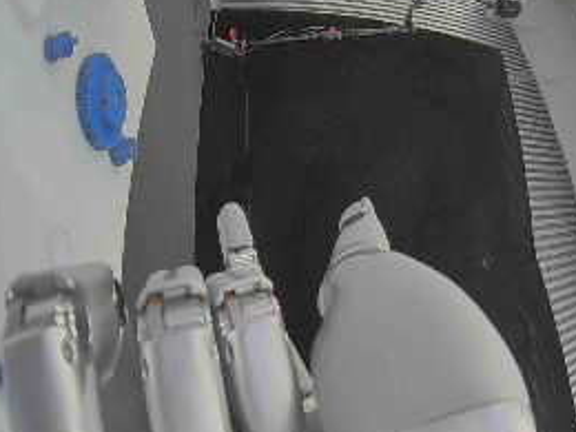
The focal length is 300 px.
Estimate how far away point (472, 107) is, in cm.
112.7
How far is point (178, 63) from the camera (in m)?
0.42
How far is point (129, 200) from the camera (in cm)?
25.4
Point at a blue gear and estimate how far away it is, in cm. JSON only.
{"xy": [98, 89], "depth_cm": 16.8}
